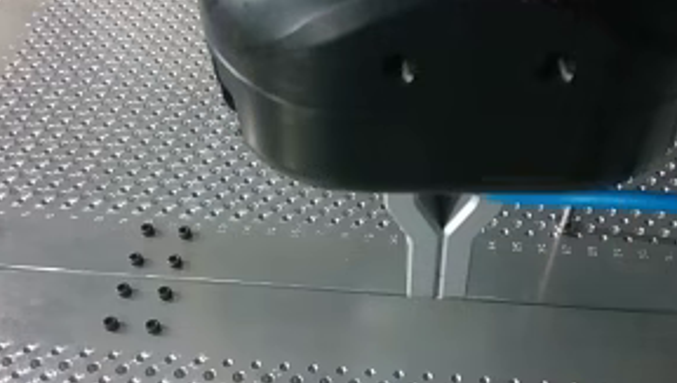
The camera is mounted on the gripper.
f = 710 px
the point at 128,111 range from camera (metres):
0.693
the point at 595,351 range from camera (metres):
0.494
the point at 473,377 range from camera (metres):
0.483
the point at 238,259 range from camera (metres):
0.563
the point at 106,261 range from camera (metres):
0.565
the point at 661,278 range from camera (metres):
0.539
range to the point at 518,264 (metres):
0.552
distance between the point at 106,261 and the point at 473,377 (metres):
0.294
